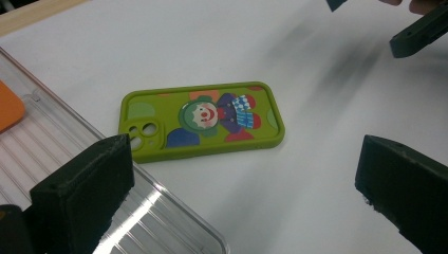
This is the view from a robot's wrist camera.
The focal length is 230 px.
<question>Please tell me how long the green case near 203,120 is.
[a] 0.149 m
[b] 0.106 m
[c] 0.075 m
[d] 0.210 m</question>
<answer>[a] 0.149 m</answer>
